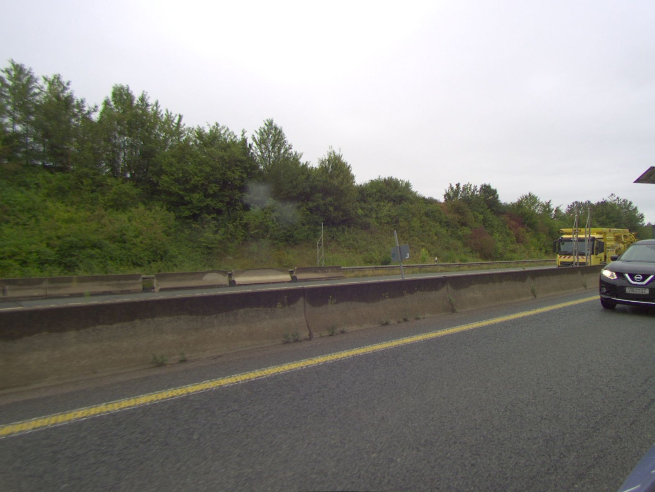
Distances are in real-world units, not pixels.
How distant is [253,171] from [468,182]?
128 feet

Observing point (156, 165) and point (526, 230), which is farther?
point (526, 230)

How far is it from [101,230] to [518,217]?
58667 mm

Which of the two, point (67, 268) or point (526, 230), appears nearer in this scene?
point (67, 268)

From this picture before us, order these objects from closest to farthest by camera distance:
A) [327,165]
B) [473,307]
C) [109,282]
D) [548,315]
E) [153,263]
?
[548,315]
[473,307]
[109,282]
[153,263]
[327,165]

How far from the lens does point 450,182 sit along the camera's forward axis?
6018 cm

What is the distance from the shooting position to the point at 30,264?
73.2ft

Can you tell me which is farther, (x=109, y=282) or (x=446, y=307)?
(x=109, y=282)

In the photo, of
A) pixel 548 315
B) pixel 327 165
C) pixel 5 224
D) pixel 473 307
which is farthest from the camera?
pixel 327 165

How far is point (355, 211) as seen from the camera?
4387 centimetres

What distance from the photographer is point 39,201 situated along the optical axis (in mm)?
25489

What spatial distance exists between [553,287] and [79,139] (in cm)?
3050

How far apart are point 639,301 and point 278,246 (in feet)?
94.5

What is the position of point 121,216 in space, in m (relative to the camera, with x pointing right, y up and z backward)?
(-13.52, 1.89, -27.18)

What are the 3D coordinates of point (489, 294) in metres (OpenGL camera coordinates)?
(4.10, -1.19, -10.11)

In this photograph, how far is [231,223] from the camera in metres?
30.2

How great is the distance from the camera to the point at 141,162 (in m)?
32.4

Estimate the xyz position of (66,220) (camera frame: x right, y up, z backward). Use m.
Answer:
(-15.98, 1.53, -25.53)

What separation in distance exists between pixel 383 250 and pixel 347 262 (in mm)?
7855

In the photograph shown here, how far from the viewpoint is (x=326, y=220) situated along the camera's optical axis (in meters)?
43.6

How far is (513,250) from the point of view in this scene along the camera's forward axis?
56.0 metres

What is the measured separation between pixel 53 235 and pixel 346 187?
25.4m

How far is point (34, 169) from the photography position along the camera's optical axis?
2828 cm
